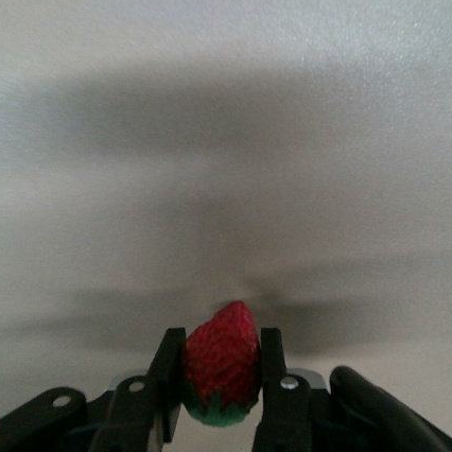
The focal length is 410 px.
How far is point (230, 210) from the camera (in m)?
0.151
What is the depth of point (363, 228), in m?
0.151
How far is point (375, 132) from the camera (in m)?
0.141
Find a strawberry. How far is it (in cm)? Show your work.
Pixel: (221, 351)
Edge pixels: (219, 310), (223, 425)
Size in pixels = sqrt((223 - 219)^2 + (425 - 310)^2) = 115 px
Real size ≈ 3.8 cm
Depth = focal length * real size / size in pixels = 410 * 3.8 / 115 = 13.5 cm
